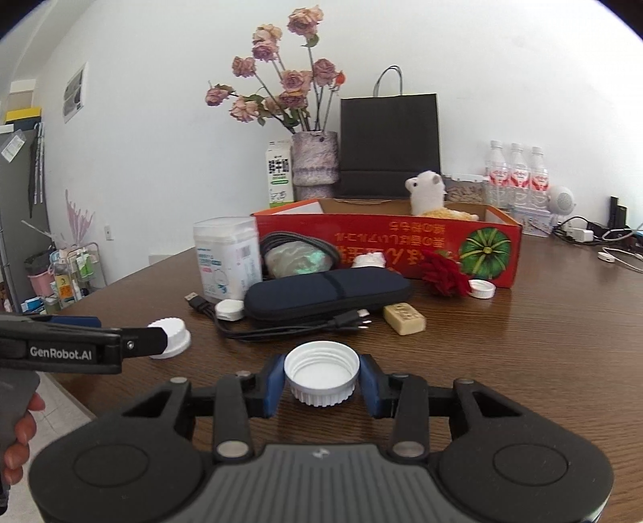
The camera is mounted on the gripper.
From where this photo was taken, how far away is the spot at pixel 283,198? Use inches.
32.5 in.
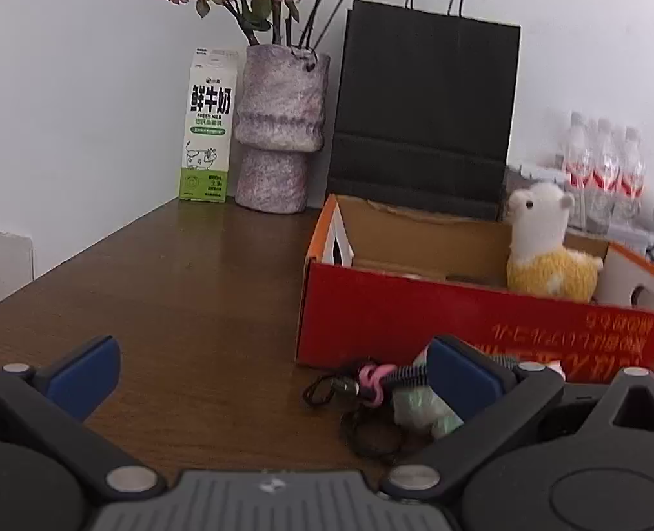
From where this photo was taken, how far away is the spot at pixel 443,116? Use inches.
25.4 in.
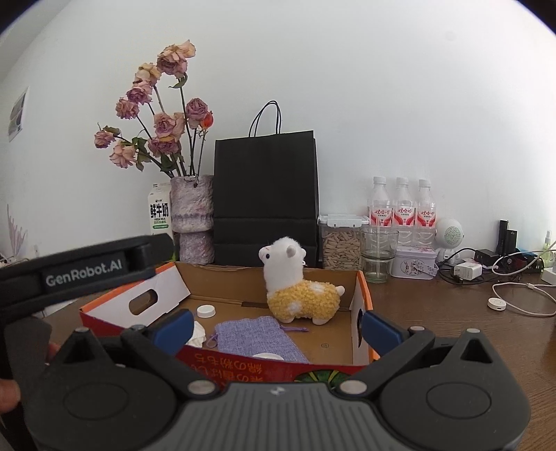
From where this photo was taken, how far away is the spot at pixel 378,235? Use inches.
21.4 in.
